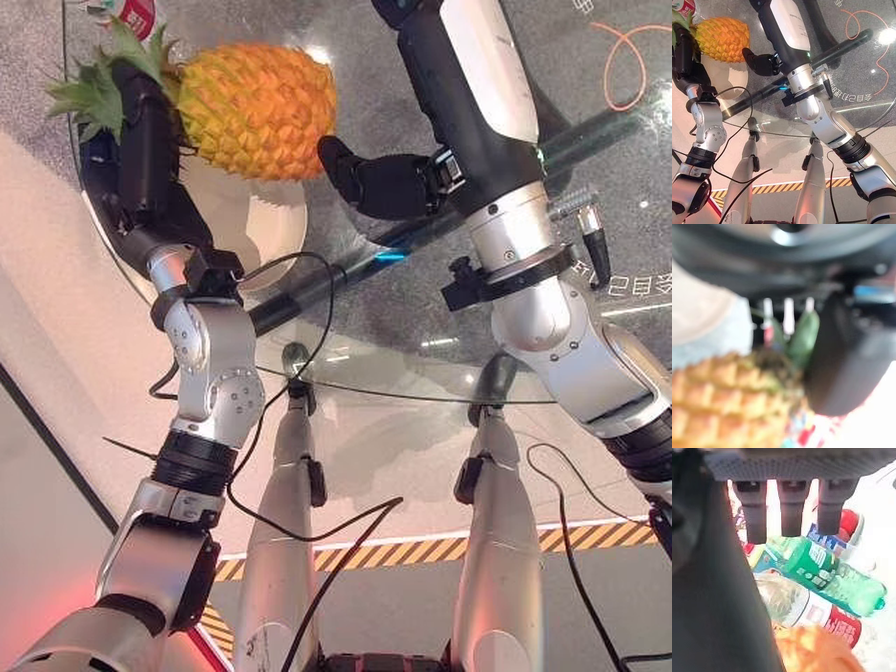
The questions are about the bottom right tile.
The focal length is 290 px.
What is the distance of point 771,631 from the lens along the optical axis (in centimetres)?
8.7

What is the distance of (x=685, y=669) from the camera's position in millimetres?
63

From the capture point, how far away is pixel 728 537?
6.2 centimetres

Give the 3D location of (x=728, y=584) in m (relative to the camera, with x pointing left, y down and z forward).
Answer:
(0.012, 0.005, 0.062)

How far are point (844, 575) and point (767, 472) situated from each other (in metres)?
0.368

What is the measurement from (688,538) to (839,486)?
8.0 cm

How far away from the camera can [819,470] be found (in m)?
0.066

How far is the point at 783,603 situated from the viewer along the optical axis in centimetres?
37.9

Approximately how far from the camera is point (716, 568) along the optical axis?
5.8 centimetres

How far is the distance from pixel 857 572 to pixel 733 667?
38.6 cm

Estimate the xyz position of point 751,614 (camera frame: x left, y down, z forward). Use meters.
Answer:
(0.008, 0.013, 0.071)

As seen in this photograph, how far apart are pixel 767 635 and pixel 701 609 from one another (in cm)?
2.8

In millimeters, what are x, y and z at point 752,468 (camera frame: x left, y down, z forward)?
(7, -20, 62)

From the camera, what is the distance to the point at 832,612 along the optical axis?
389 mm

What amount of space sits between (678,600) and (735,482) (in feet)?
0.182

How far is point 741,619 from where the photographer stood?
0.219 feet

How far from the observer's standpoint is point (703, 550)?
0.055m

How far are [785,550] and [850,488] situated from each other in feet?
0.944
